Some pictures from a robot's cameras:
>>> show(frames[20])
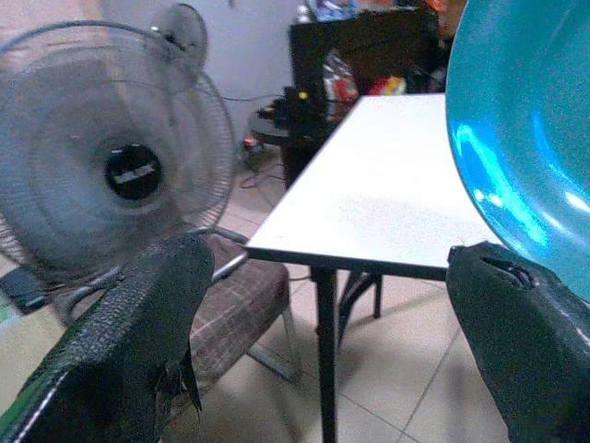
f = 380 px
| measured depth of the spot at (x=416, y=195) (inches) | 18 |
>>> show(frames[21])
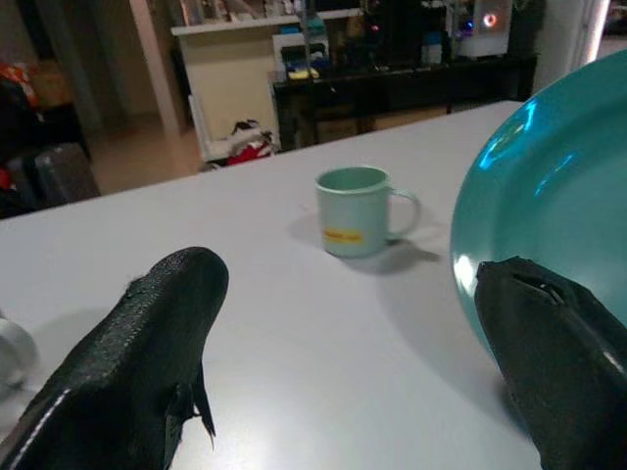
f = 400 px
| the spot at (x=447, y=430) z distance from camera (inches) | 9 |
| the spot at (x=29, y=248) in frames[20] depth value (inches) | 24 |
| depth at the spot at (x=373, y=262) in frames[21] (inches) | 15 |
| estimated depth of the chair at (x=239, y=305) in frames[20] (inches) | 27 |
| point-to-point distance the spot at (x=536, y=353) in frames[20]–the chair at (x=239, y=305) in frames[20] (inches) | 26 |
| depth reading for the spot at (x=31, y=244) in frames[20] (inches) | 23 |
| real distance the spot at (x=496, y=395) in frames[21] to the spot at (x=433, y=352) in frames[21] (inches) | 2 |
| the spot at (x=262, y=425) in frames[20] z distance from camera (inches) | 35 |
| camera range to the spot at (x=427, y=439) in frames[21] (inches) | 9 |
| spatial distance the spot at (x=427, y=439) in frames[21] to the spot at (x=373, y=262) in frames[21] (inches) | 7 |
